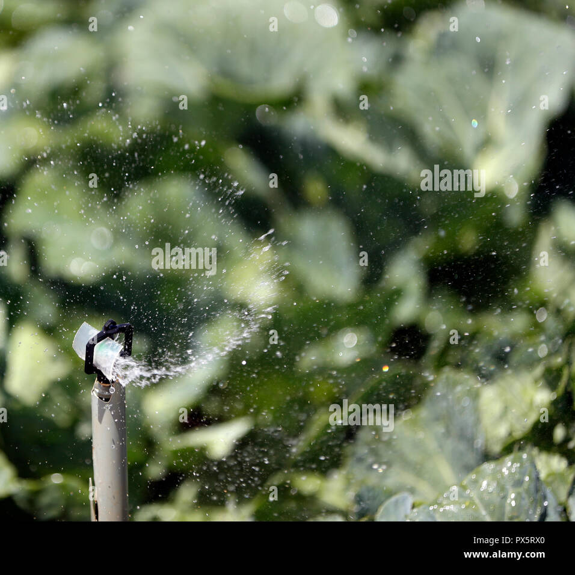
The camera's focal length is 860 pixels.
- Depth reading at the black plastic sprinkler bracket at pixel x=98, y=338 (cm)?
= 67.0
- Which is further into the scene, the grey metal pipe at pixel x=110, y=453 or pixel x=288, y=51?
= pixel x=288, y=51
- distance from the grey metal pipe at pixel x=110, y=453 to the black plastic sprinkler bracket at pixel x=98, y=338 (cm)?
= 9.7
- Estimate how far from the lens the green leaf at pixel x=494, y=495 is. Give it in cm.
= 83.0
